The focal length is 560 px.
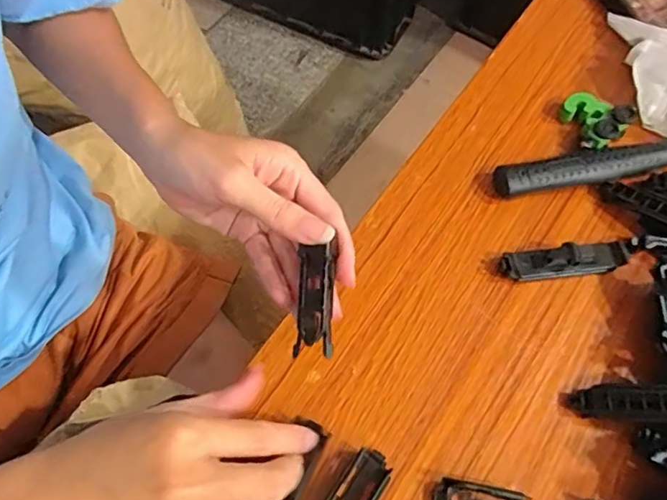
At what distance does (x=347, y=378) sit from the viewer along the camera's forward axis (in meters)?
0.318

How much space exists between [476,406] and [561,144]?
199 millimetres

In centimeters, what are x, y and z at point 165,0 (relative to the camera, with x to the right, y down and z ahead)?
(-25.2, -37.5, 82.0)

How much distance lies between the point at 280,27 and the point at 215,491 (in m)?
1.276

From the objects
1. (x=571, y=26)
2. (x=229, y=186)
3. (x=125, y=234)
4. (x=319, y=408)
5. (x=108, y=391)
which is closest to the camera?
(x=229, y=186)

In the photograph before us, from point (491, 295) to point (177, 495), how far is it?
0.699ft

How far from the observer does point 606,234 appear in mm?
371

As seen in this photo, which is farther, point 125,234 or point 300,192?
point 125,234

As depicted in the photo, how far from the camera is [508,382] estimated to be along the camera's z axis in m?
0.324

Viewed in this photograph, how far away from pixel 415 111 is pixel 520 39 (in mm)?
794

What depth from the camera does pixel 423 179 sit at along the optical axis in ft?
1.250

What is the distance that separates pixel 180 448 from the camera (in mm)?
235

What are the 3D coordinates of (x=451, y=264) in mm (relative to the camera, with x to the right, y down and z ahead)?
(73, 9, 354)

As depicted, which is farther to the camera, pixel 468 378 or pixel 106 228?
pixel 106 228

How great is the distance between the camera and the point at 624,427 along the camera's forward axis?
1.039 feet

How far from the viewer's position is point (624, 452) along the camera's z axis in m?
0.312

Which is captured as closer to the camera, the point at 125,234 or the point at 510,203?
the point at 510,203

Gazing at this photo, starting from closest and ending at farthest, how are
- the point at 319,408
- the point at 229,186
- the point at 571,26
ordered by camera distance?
the point at 229,186 < the point at 319,408 < the point at 571,26

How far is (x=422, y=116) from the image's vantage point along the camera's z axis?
1211 mm

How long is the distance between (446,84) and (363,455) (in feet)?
3.499

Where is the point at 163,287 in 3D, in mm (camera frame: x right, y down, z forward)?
(-161, 36, 515)

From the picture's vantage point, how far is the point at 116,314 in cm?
48.5

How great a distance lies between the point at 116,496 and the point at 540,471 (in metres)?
0.216
